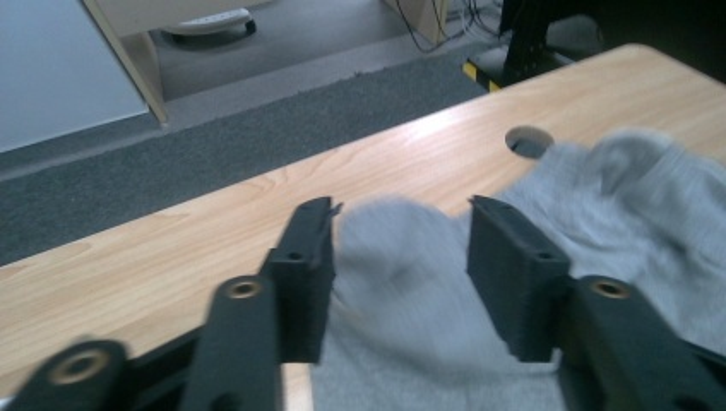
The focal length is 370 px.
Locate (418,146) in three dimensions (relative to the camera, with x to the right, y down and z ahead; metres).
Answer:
(0.056, -0.060, 0.380)

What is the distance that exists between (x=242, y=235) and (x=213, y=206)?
4.8 cm

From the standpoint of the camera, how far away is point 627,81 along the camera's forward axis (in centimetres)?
43.0

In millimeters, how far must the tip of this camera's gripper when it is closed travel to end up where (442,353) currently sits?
150

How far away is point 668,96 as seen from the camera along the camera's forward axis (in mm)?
409

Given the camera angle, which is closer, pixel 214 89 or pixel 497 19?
pixel 214 89

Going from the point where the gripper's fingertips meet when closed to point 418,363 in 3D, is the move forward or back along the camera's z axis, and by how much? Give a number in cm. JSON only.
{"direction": "forward", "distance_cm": 12.5}

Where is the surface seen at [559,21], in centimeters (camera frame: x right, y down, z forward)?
(77.6, -73.2, 146.6)

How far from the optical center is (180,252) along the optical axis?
0.315 metres

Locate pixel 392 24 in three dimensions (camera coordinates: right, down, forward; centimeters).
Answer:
(13.4, -83.4, 170.8)

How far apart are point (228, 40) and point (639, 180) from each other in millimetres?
1784

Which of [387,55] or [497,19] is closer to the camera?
[387,55]

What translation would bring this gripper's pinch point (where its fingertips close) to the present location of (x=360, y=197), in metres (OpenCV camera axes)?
(-0.013, -0.015, 0.228)

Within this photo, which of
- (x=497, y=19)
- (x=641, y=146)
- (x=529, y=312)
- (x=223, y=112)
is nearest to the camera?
(x=529, y=312)

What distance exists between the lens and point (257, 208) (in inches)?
13.44

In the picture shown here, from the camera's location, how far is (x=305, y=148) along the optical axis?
123.2 cm

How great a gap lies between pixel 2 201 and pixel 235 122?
0.758m

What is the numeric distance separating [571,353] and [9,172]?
1709mm

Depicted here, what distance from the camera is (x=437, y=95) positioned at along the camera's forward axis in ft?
4.493

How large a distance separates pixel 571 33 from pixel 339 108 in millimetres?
975

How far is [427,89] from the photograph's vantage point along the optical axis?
139.2 cm

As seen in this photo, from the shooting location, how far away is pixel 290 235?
0.083 meters

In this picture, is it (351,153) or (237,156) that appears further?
(237,156)

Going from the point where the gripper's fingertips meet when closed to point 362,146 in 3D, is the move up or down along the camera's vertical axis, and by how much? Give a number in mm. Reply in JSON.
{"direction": "up", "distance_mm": 68}

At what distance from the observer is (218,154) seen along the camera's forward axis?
1.235 metres

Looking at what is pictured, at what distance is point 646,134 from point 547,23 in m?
1.281

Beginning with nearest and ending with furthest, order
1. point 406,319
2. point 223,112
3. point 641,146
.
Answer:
point 406,319 → point 641,146 → point 223,112
